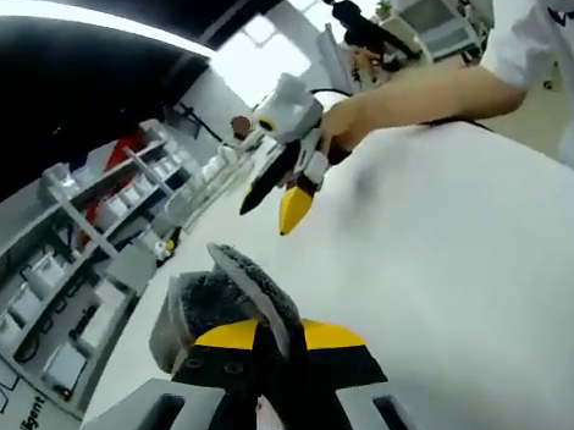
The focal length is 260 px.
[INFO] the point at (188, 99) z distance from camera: 551.9 cm.
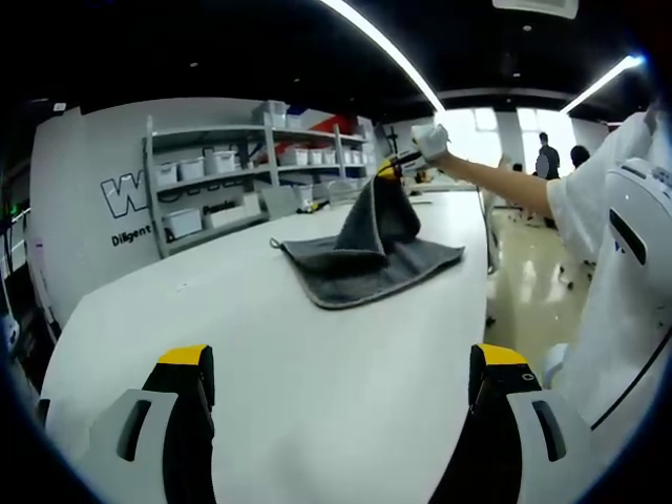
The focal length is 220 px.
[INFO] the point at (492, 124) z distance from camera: 394.7 cm.
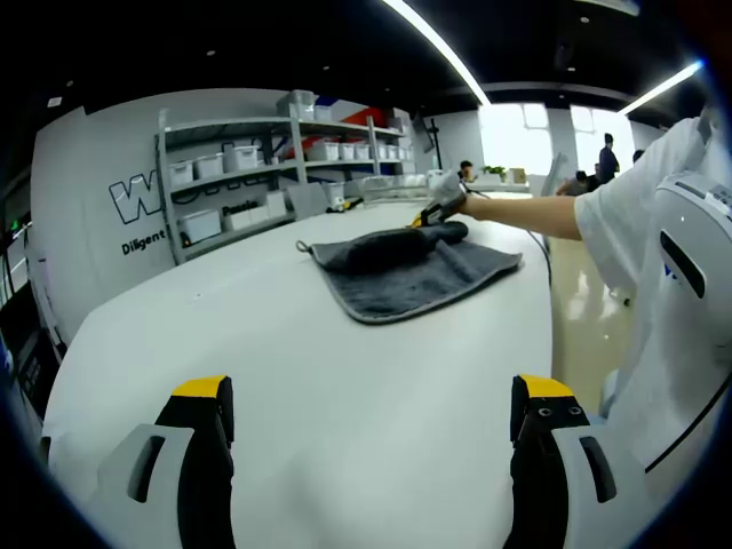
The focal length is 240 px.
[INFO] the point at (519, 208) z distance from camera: 41.7 cm.
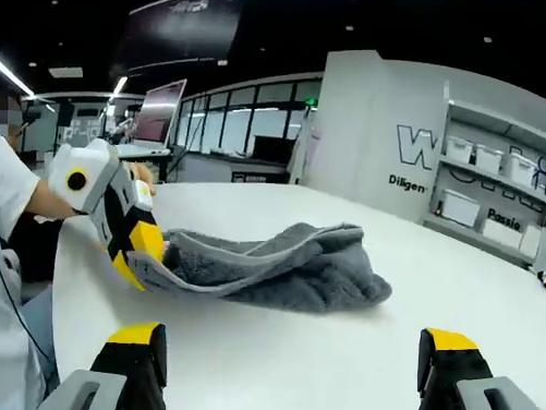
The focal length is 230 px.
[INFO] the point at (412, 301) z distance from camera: 29.0 cm.
